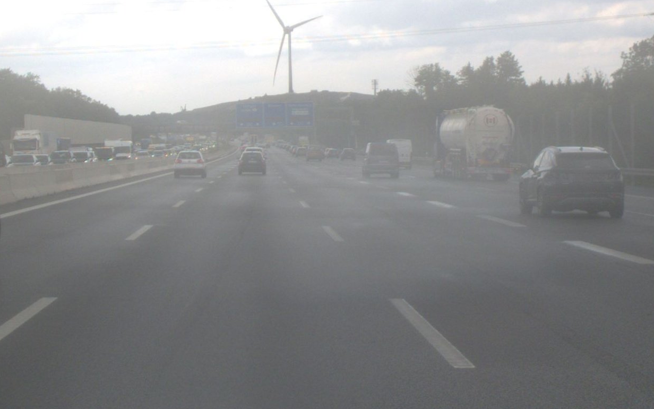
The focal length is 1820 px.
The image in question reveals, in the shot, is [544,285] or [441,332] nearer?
[441,332]

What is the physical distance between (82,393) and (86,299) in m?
6.71

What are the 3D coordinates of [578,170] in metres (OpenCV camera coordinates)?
(5.42, -0.72, 39.30)

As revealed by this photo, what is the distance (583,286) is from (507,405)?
9320 millimetres

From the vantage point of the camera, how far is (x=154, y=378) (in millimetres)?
11666

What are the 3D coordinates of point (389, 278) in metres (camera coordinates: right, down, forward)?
(0.72, 0.84, 20.89)

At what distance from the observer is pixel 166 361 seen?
41.6 feet

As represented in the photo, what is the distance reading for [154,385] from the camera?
37.5 ft

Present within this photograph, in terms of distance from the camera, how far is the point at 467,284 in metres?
20.1

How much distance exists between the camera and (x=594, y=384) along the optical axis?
11.7 m

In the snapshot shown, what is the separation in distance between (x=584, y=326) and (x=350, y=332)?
196 centimetres

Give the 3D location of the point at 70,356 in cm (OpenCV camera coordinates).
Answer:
(-188, 111, 1330)

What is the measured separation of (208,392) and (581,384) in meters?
2.41

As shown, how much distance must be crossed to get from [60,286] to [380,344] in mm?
6325

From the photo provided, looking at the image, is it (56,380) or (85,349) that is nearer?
(56,380)

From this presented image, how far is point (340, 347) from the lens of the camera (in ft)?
45.0

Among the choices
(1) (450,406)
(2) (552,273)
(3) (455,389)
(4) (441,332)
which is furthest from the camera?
(2) (552,273)

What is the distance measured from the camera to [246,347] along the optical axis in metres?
13.7

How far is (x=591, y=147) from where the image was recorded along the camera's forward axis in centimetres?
3938

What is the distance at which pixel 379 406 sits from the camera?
34.6 feet

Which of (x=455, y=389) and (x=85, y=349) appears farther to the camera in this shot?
(x=85, y=349)

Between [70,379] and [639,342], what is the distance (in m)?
4.75

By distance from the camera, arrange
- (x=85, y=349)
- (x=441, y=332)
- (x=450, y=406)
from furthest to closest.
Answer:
(x=441, y=332), (x=85, y=349), (x=450, y=406)
